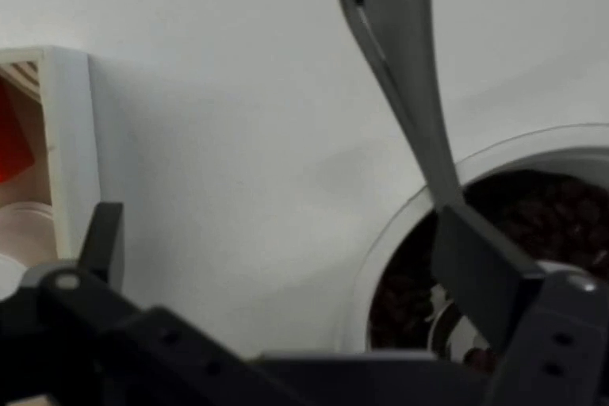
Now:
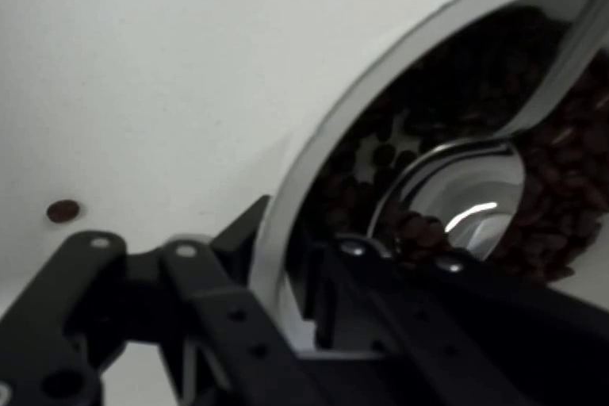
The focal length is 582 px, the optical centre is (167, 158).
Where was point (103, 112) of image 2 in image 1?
[237, 281]
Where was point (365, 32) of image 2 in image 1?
hidden
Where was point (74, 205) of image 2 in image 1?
hidden
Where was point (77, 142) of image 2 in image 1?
[211, 301]
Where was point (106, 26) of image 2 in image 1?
[253, 216]
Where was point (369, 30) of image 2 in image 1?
hidden
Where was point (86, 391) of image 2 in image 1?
on the gripper
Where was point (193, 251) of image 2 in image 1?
on the gripper
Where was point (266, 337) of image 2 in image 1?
on the gripper
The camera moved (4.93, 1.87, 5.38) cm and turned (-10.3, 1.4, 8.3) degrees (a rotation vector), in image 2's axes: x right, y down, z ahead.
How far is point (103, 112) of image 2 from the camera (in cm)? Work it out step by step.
Same point in image 1: (237, 281)
Lens distortion: small
Corrected for the turn = (237, 281) rotated by (10.3, -1.4, -8.3) degrees = (231, 165)
Disparity in x = 231 - 103 = 128 px
Pixels from centre = 231 - 167 = 64 px
Depth = (focal length * move right - pixels from centre * move ahead) / disparity = (582 * 4.93 - 64 * 5.38) / 128 = (2869.26 - 344.32) / 128 = 2524.94 / 128 = 19.7 cm
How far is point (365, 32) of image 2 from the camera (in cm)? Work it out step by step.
Same point in image 1: hidden, so can't triangulate
Depth: about 19.1 cm
